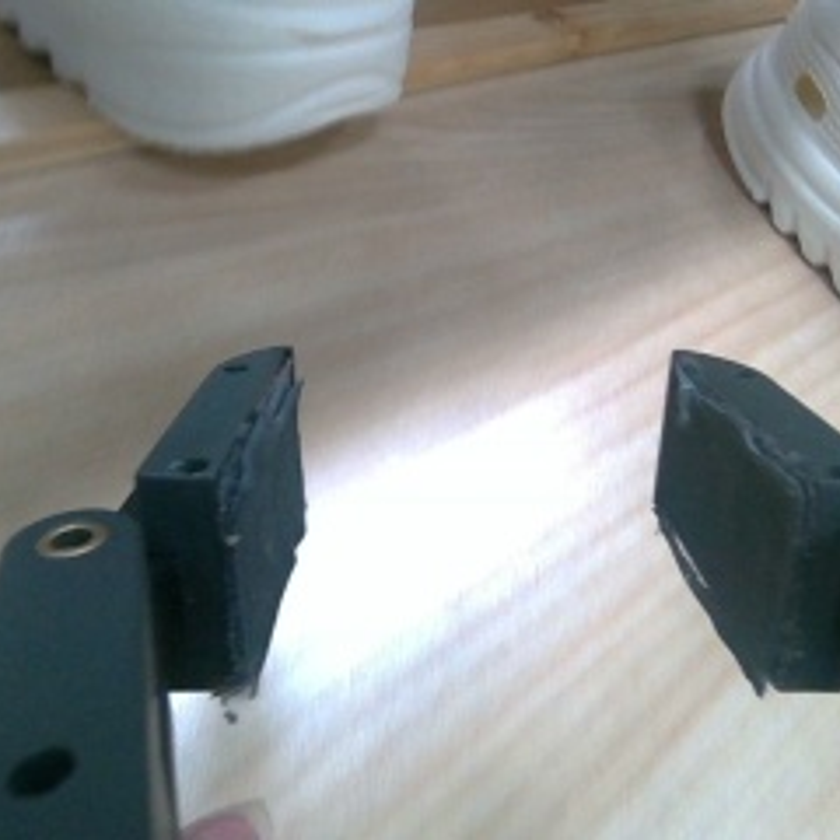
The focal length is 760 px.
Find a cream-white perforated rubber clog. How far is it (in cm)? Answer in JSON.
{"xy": [215, 75], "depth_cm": 17.2}
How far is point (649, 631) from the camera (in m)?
0.156
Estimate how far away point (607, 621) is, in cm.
15.5
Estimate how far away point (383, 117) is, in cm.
23.9
